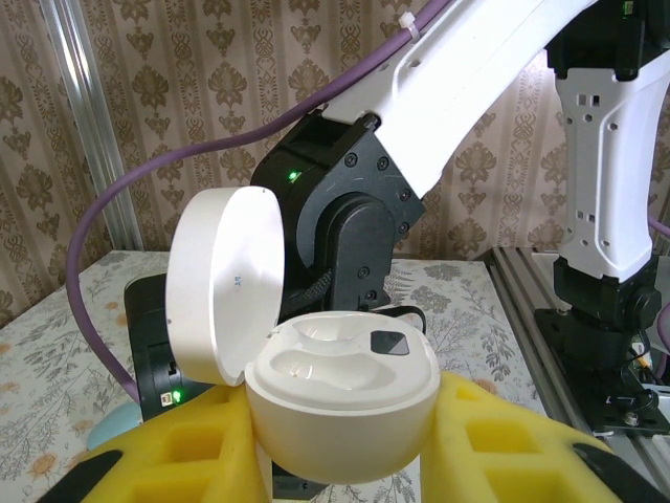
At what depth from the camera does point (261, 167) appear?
0.226 m

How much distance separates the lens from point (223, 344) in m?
0.072

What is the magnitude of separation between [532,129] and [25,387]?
2.593 feet

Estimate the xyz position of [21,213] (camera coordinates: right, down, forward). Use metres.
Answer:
(-0.485, -0.060, 0.617)

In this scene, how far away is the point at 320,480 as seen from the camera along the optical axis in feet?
0.235

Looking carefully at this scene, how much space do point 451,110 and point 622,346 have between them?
1.206 feet

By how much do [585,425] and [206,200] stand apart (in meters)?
0.455

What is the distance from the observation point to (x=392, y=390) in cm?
7.0

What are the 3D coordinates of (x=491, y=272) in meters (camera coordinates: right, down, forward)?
(0.258, 0.035, 0.687)

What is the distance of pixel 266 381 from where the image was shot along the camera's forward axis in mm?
72

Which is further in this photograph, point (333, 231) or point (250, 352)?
point (333, 231)

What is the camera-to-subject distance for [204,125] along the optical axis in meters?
0.725

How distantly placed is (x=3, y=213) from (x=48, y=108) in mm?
191

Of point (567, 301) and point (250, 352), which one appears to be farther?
point (567, 301)

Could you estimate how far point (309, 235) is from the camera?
185 millimetres

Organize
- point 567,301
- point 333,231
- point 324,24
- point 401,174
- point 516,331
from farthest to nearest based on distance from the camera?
point 324,24
point 516,331
point 567,301
point 401,174
point 333,231

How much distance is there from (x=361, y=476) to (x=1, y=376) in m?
0.590

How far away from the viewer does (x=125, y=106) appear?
72.8cm

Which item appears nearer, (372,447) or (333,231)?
(372,447)

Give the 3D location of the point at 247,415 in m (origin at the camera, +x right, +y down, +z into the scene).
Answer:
(-0.016, 0.029, 0.073)

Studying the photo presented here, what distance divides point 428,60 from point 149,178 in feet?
2.371

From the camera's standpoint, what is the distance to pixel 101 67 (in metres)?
0.704

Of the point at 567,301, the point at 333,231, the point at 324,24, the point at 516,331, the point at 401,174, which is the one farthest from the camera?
the point at 324,24
